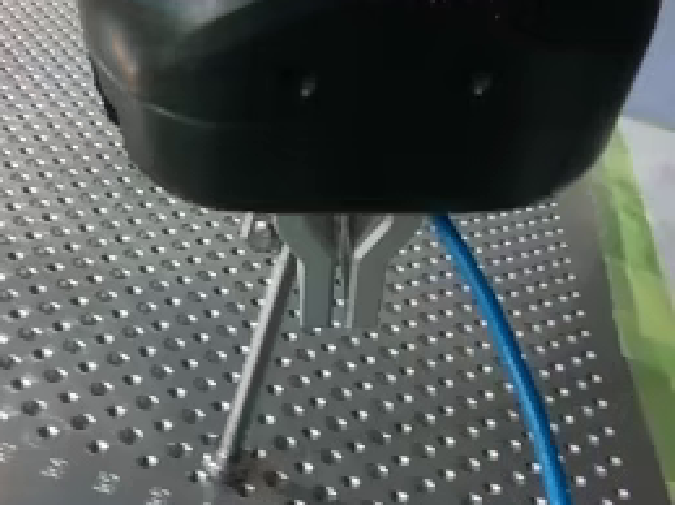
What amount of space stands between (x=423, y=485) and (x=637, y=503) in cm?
9.9

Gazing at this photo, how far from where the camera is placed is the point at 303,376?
0.36m

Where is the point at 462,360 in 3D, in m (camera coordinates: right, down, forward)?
(0.063, 0.055, 0.407)

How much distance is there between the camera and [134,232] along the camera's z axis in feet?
1.38

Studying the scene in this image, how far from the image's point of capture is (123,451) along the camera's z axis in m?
0.30

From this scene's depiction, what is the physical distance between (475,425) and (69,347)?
0.616 feet

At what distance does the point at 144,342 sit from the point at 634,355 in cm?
27.5

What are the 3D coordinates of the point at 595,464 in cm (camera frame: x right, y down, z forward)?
(11.7, 9.7, 36.9)

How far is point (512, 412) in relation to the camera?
38.5cm

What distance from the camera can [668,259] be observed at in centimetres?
57.9

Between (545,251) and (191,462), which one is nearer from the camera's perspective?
(191,462)

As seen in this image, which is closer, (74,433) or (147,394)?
(74,433)

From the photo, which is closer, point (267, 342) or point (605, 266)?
point (267, 342)

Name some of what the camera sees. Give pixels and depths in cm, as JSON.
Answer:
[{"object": "upright post", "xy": [256, 365], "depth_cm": 27.8}]

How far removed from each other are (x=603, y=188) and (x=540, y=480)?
1.170 feet

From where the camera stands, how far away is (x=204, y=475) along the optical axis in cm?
30.0

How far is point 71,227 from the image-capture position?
411mm

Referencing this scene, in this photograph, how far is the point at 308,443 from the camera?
32.9 centimetres
